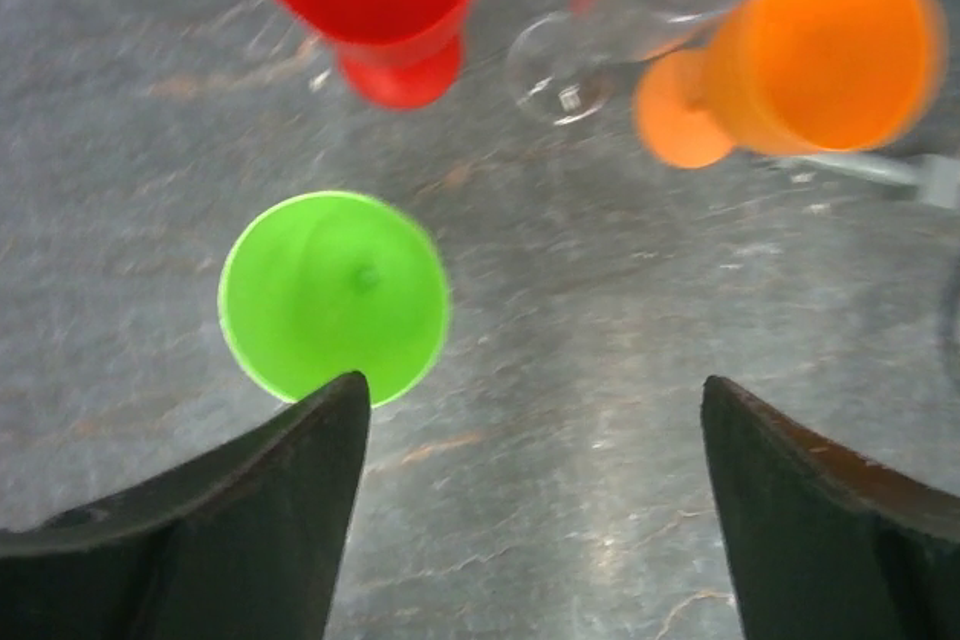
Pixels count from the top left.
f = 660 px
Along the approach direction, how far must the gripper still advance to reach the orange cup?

215 mm

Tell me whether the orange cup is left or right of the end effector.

right

